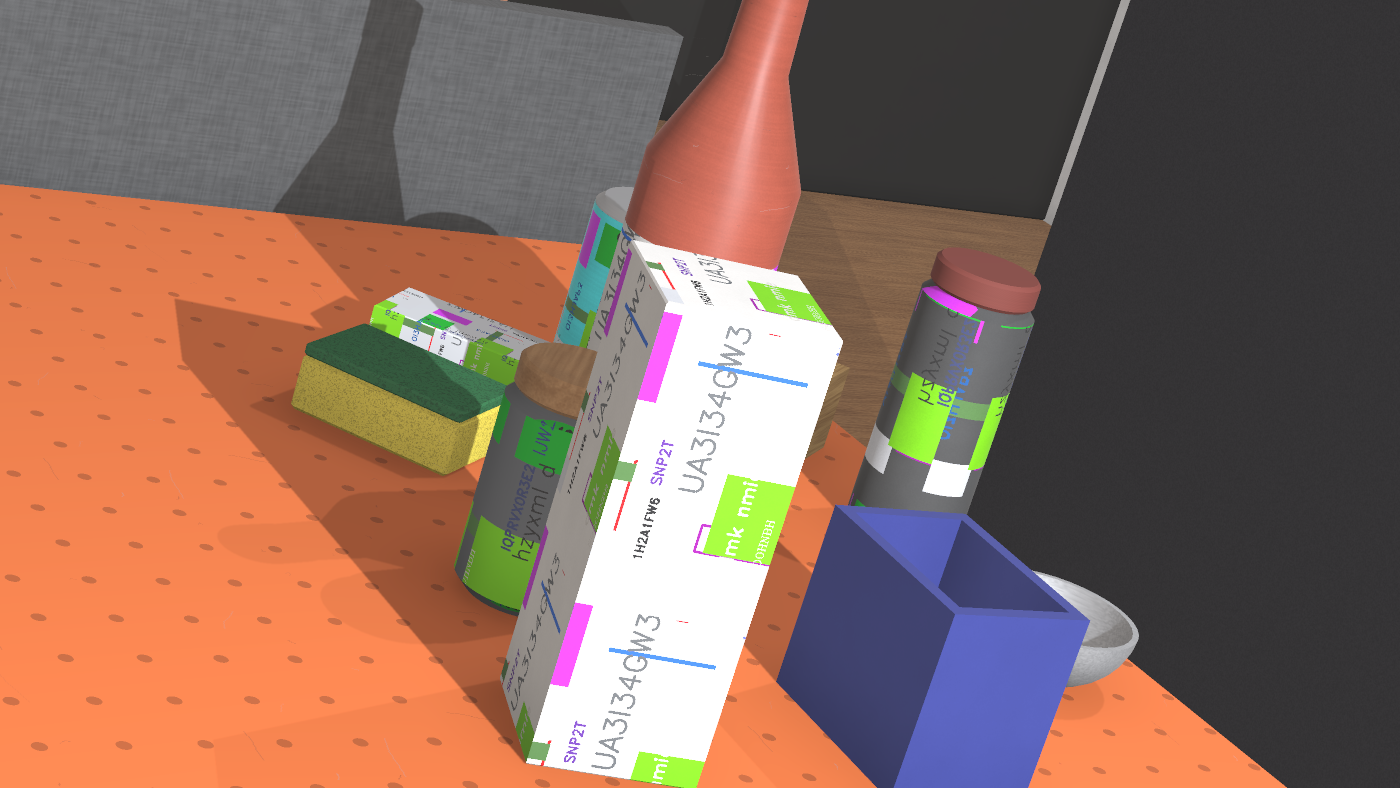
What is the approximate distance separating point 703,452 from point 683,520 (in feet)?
0.096

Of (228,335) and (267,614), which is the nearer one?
(267,614)

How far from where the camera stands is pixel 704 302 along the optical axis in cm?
109.0

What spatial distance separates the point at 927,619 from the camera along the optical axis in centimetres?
119.4

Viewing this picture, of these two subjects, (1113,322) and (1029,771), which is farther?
(1113,322)

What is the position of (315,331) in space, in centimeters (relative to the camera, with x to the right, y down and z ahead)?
(-20.6, -3.3, 153.3)

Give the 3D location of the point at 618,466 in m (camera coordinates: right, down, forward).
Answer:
(-0.031, 0.028, 1.099)

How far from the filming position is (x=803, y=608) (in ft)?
4.171

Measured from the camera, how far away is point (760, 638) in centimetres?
132.5

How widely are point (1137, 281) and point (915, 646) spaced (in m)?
0.814

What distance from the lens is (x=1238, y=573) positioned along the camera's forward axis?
6.136ft

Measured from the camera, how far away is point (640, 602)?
1.123 m

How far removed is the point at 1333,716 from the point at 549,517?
0.784 metres

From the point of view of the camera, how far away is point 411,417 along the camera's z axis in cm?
139.4

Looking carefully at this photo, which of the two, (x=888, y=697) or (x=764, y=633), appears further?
(x=764, y=633)

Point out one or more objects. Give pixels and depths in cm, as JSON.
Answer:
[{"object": "bin", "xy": [929, 654], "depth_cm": 119.1}, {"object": "box", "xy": [666, 515], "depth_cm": 111.1}]

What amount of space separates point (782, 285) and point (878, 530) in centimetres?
16.8

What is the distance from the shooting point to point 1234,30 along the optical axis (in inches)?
74.88
